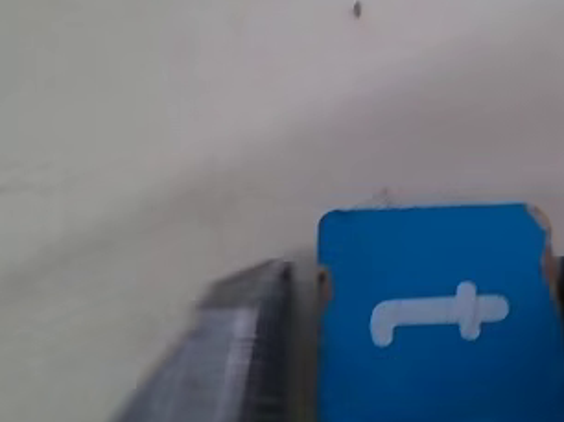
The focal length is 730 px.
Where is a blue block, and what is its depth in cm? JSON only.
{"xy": [439, 332], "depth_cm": 9.1}
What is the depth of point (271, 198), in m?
0.113
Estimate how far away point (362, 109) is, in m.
0.120
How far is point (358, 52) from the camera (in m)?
0.125
